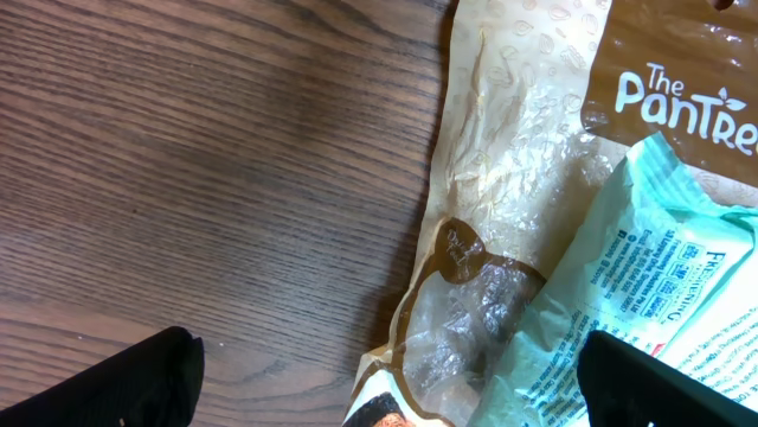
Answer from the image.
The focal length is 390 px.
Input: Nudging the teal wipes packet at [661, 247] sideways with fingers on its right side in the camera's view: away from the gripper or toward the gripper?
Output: toward the gripper
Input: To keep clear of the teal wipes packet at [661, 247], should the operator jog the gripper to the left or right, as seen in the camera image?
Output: left
